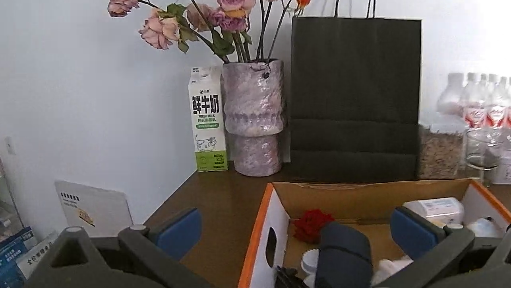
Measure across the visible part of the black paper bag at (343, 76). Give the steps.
Real size ≈ 24.5 cm
Edges: (291, 75), (419, 79)
Size in pixels = √((419 - 291)² + (79 - 75)²) = 128 px
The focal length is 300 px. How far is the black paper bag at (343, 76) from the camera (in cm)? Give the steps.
Distance from the camera = focal length · real size / size in pixels = 300 · 24.5 / 128 = 57.4 cm
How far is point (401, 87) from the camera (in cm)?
53.0
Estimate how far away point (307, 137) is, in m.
0.587
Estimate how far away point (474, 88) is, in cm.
58.5
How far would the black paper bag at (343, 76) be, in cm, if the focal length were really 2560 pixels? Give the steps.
Distance from the camera = focal length · real size / size in pixels = 2560 · 24.5 / 128 = 490.0 cm
